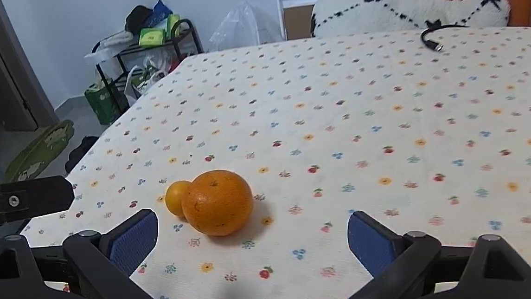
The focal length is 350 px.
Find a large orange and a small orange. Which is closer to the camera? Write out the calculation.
Large orange: pixel (218, 202), depth ≈ 19.8 cm
Small orange: pixel (175, 195), depth ≈ 22.9 cm
Depths: 19.8 < 22.9
Closer: large orange
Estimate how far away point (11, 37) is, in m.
2.032
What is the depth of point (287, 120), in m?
0.306
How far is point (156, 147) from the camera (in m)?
0.328
